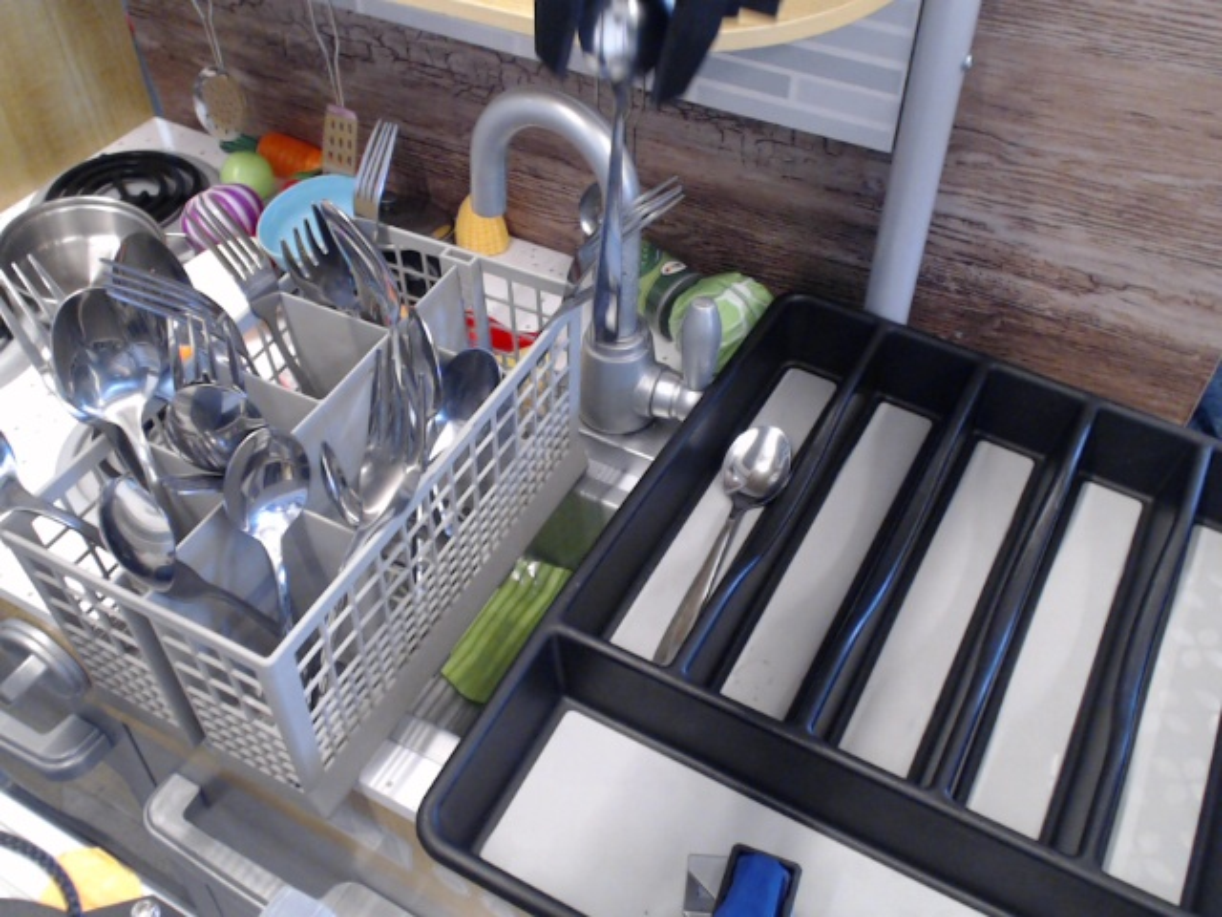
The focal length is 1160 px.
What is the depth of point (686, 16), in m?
0.40
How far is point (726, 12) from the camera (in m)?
0.40
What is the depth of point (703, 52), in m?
0.41
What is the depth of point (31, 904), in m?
0.26
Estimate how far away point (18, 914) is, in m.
0.26
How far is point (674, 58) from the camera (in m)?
0.41
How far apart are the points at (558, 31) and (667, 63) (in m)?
0.04
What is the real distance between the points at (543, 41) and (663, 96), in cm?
4.7
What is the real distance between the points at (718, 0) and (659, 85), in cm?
3.9
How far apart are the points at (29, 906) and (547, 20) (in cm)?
31.0
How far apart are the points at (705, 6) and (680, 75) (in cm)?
2.8
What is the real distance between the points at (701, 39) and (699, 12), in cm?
1.0
